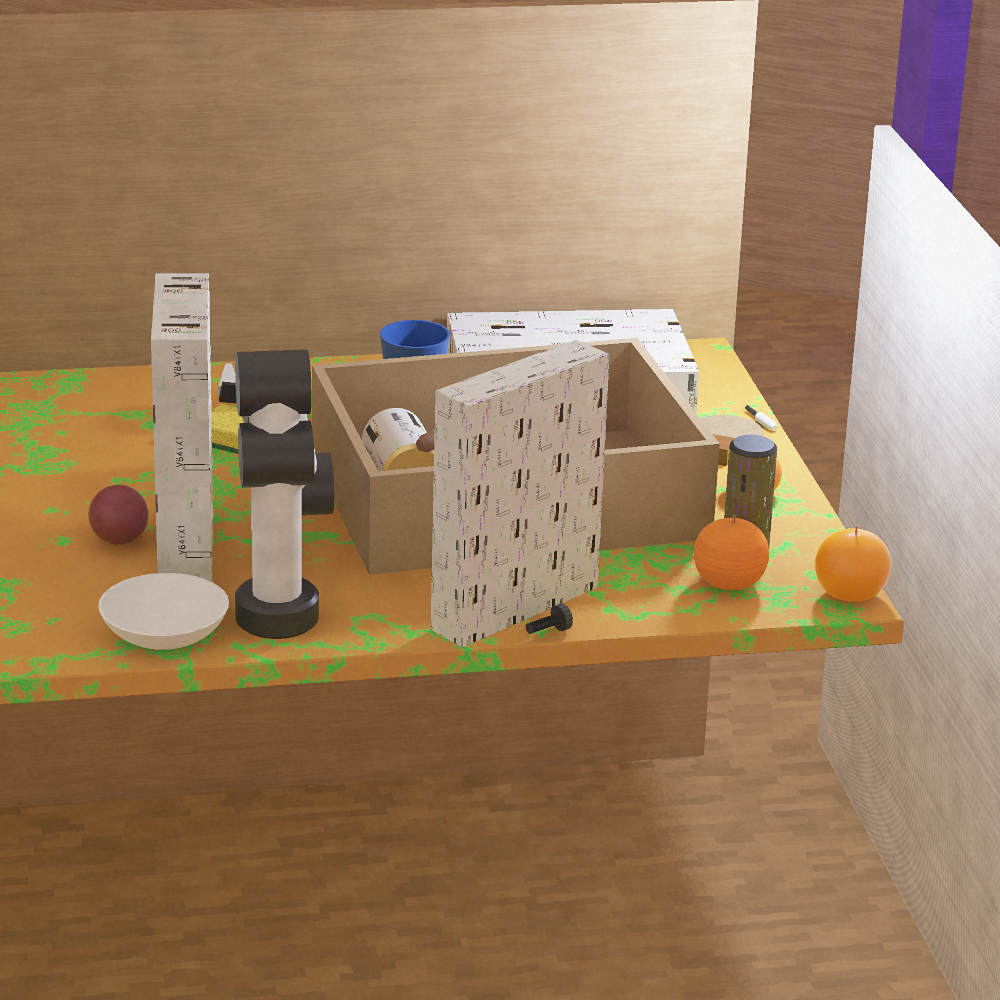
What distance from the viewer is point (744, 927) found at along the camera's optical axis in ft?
12.031

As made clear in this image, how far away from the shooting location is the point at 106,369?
3595 millimetres

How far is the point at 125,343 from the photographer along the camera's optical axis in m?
3.591

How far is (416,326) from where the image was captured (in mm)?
3501

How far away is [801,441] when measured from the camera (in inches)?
195.55

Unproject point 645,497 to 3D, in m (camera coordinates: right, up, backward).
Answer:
(0.163, 0.003, -3.182)

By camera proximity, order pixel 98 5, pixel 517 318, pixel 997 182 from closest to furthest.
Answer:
pixel 517 318
pixel 997 182
pixel 98 5

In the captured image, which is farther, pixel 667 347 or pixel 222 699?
pixel 222 699

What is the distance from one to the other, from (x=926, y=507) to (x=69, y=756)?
120.1 cm

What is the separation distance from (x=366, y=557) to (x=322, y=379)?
267 millimetres

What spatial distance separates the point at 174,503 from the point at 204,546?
6.1cm

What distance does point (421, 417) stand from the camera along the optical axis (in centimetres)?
339.0

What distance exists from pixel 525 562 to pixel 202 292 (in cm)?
45.5

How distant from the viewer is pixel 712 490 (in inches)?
126.04

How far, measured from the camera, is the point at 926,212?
348.6 cm

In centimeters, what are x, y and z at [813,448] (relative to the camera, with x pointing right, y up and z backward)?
(54.4, 8.9, -494.3)

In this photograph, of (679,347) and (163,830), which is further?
(163,830)

